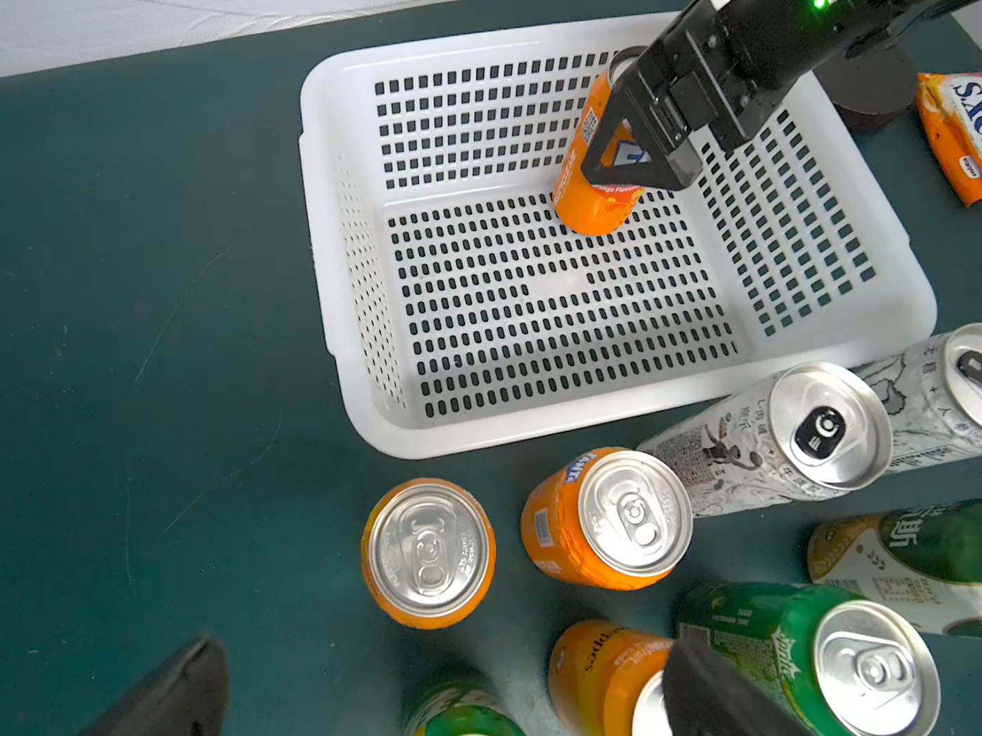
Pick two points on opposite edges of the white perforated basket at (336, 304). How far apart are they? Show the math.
Physical size ~ 34.5 cm
Opposite edges: (315, 269), (866, 163)
Size in the image = sqrt((866 - 315)**2 + (269 - 163)**2) = 561 px
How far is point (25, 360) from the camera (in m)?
0.347
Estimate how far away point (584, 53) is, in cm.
33.0
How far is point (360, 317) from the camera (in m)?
0.270
